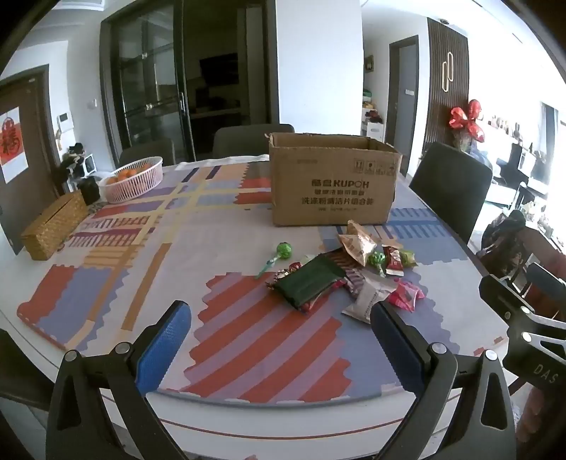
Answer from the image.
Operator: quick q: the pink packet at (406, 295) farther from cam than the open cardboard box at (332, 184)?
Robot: nope
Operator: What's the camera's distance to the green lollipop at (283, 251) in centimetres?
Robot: ~32.8 centimeters
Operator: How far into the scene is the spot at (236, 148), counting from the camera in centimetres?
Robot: ~88.1 centimeters
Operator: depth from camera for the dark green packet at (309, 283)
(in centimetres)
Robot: ~26.6 centimeters
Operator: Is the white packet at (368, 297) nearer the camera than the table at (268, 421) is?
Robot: nope
